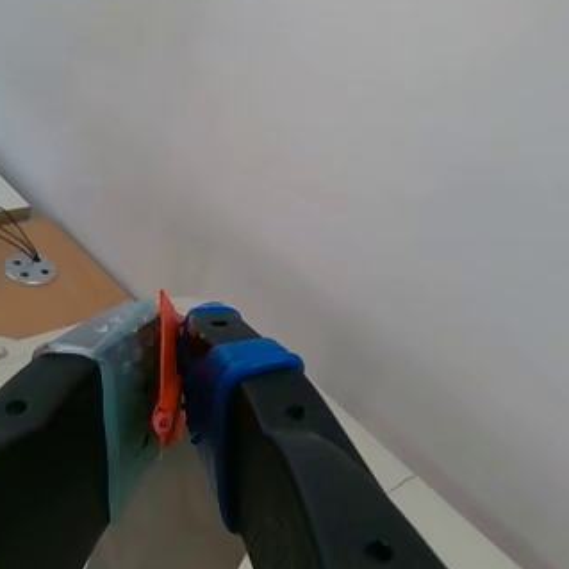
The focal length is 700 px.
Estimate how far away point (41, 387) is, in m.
0.09
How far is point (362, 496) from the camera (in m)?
0.07
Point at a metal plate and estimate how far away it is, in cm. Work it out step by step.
Location: (22, 268)
Opposite edges: (4, 264), (55, 274)
Size in pixels = √((55 - 4)² + (274 - 264)²) = 52 px
Physical size ≈ 7.3 cm
Depth = focal length · physical size / size in pixels = 700 · 7.3 / 52 = 98.3 cm
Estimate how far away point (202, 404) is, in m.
0.11
